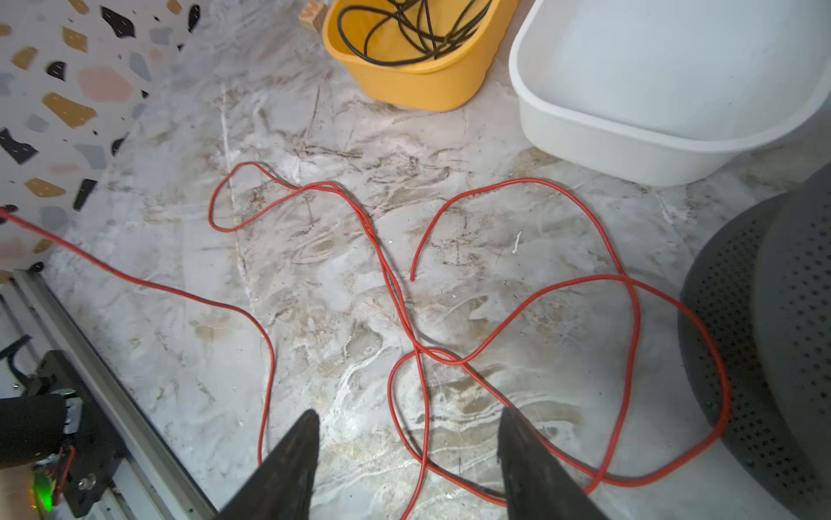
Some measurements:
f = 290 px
In the camera view, which way is the white tub at pixel (653, 87) from the yellow tub at pixel (434, 85): left or right?
Right.
For the gripper to back away from the yellow tub at pixel (434, 85), is the correct image-space direction up or down?
Down.
Picture-wise, does getting the white tub at pixel (653, 87) to the dark perforated spool at pixel (725, 316) require moving it down or up?
Down.
